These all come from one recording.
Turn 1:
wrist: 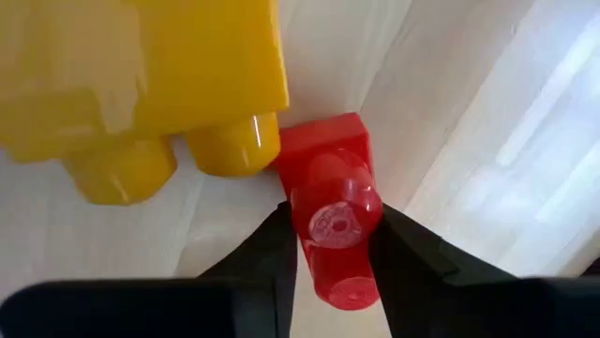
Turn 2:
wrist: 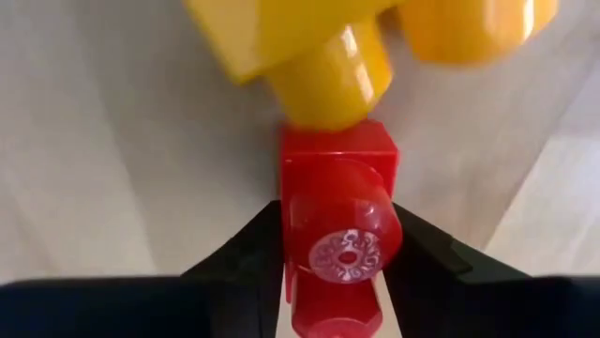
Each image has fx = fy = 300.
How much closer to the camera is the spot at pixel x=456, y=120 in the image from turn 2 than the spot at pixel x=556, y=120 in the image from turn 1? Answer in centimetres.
3.3
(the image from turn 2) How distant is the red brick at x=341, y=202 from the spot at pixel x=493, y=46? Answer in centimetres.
4.2
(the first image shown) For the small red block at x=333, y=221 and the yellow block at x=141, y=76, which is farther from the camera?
small red block
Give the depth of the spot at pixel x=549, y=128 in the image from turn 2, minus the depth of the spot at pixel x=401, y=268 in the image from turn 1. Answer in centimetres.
2.3
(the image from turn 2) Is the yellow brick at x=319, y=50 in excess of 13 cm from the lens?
No
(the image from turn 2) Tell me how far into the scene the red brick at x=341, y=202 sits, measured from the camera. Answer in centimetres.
6.8
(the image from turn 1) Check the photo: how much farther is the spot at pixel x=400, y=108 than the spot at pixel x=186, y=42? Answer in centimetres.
5.5
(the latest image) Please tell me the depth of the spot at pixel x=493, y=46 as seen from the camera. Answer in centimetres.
5.7
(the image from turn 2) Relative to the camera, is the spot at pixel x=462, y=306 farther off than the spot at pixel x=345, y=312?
No
